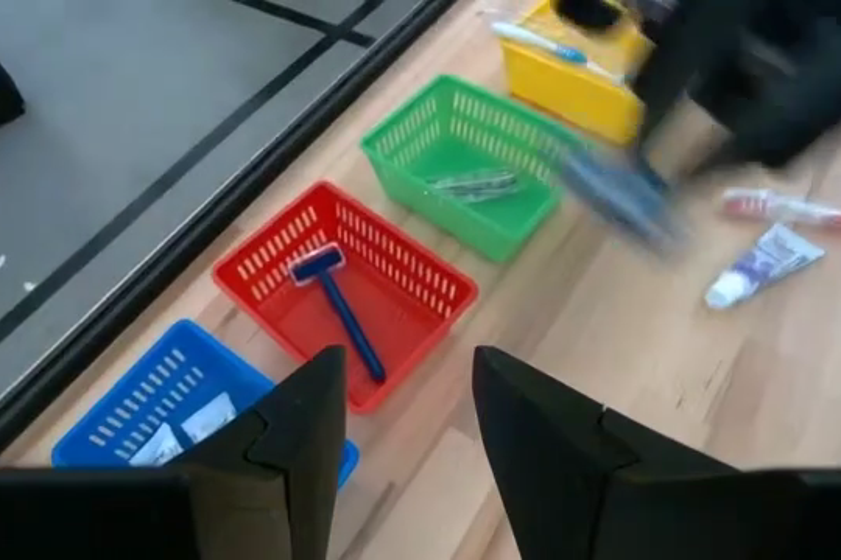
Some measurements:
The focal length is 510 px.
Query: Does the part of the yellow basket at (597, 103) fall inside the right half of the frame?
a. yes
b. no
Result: a
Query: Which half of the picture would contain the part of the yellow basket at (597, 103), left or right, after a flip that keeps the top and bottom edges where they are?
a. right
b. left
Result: b
